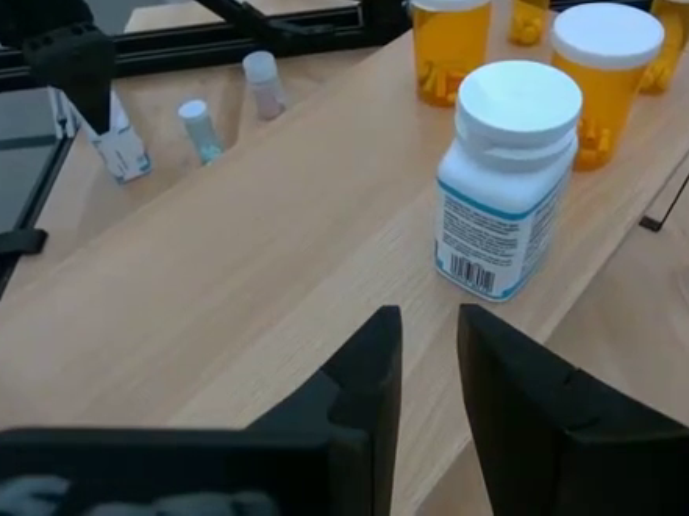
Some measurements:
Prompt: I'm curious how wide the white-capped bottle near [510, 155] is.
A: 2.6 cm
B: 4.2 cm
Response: B: 4.2 cm

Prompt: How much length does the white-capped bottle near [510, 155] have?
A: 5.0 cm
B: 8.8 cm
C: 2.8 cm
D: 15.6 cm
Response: B: 8.8 cm

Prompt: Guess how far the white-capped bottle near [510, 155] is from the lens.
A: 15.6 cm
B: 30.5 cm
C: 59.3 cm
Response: A: 15.6 cm

